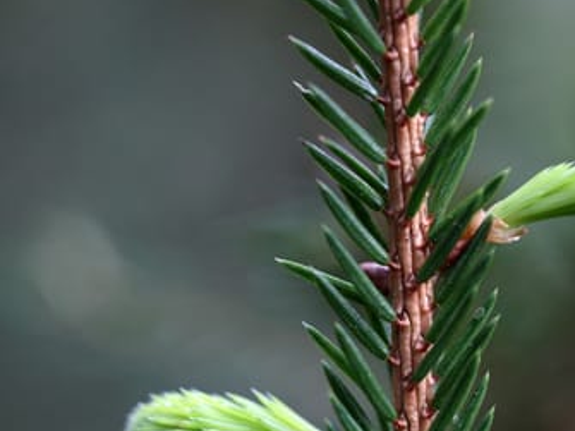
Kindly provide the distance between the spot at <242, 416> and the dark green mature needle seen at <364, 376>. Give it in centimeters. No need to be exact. 2
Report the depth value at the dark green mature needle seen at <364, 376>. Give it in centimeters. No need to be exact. 18
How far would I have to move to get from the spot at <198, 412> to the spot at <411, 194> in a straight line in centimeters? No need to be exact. 3
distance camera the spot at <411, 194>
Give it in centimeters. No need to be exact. 18
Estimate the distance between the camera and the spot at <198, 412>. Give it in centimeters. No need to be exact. 19
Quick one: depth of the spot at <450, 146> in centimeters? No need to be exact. 18
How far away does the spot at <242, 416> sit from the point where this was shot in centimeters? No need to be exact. 19
